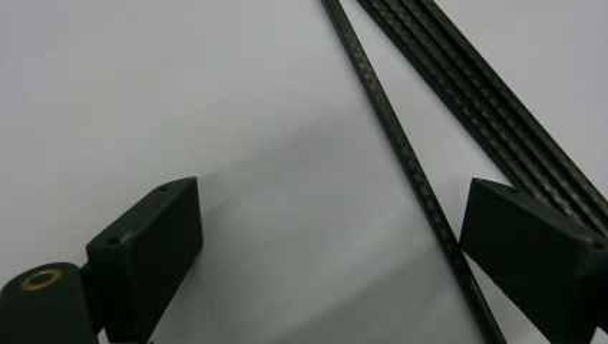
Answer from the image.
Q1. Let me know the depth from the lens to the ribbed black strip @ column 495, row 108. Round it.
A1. Around 5 in.

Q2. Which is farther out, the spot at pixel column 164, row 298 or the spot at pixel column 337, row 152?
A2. The spot at pixel column 337, row 152 is the more distant one.

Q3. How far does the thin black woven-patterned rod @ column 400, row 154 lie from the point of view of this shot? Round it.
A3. Roughly 4 in from the viewpoint.

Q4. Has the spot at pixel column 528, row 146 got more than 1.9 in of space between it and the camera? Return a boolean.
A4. True

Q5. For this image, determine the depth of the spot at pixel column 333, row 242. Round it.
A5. Maybe 4 in.

